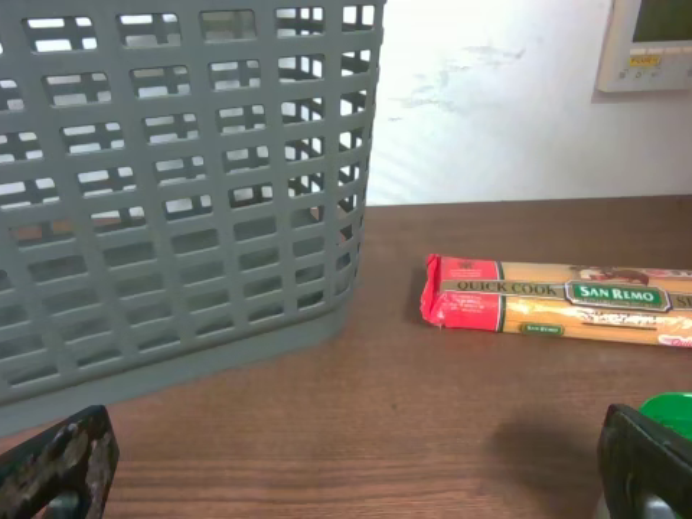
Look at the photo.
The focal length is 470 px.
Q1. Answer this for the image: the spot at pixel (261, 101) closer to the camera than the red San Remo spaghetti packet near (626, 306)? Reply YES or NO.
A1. YES

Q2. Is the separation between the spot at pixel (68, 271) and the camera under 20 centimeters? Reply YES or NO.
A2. NO

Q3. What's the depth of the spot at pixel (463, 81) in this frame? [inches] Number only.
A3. 21.8

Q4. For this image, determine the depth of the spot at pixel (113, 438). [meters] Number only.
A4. 0.086

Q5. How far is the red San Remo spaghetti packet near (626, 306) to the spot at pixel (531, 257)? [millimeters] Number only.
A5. 139

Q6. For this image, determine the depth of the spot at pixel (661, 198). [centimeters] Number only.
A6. 62.4

